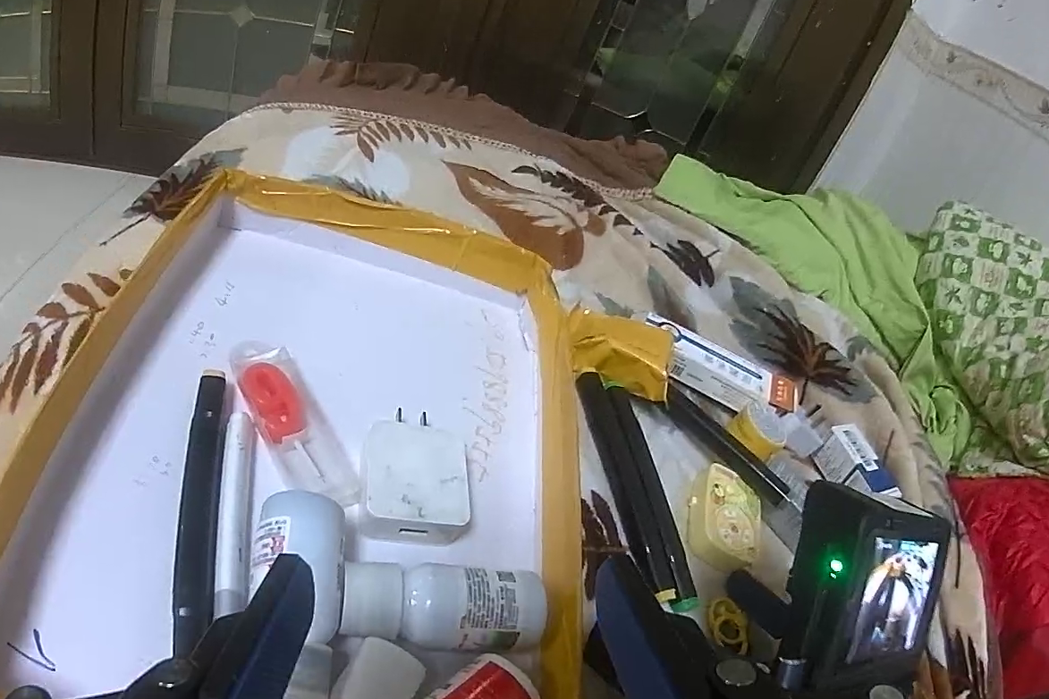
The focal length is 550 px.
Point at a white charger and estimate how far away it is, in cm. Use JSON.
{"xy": [416, 480], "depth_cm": 23.4}
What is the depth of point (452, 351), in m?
0.32
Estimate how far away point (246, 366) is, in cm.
25.3
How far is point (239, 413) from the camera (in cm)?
23.9
